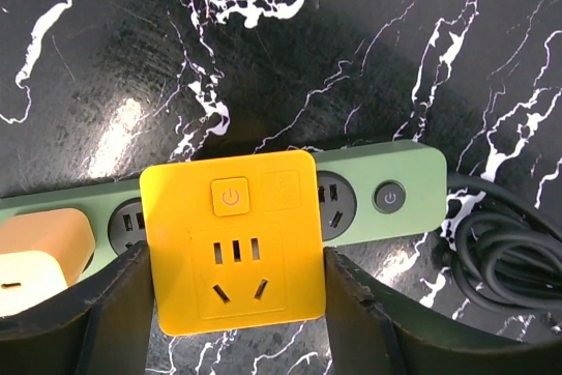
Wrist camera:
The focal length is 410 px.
Question: sideways move needed to align with the plug at (233, 223)?
Answer: Left: 0.003 metres

Question: Checking: how far is the plug at (233, 223) from my camera right now?
A) 0.136 metres
B) 0.195 metres
Answer: A

